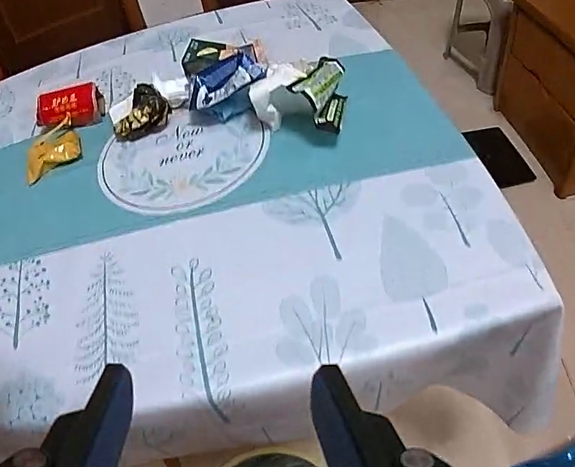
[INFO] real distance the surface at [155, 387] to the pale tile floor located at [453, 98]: 1.571 m
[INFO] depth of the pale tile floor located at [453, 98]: 1.559 m
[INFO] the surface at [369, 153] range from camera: 0.460 m
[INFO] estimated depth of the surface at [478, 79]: 1.587 m
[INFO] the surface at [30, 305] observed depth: 0.381 m
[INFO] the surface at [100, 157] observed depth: 0.501 m
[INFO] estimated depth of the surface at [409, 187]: 0.427 m
